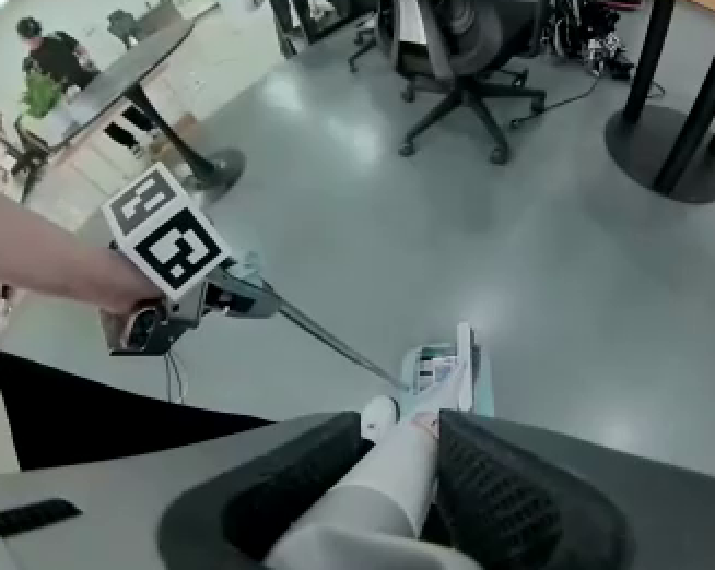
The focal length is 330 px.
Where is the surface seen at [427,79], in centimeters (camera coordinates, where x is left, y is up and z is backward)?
(-23.9, 73.6, -103.3)

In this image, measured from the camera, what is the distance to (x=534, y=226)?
3.372 ft

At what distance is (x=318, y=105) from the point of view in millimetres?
1762

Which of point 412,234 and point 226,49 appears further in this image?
point 226,49

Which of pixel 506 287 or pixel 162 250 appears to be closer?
pixel 162 250

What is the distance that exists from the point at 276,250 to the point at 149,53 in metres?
0.995

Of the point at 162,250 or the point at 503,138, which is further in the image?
the point at 503,138

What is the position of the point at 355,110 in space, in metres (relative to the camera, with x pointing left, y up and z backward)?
(0.027, 0.933, -1.629)

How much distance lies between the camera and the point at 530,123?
123.0cm

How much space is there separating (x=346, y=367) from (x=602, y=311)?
2.648 ft

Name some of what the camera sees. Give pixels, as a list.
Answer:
- white broom handle (372, 512)
- dustpan (444, 363)

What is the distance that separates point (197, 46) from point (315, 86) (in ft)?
12.347

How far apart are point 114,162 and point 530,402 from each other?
12.772 feet

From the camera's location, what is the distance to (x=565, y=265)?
93.7 cm

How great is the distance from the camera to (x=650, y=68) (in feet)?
2.730

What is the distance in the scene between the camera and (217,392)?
115.7 cm

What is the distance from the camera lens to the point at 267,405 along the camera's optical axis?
1073mm

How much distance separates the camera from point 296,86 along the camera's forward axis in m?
1.957
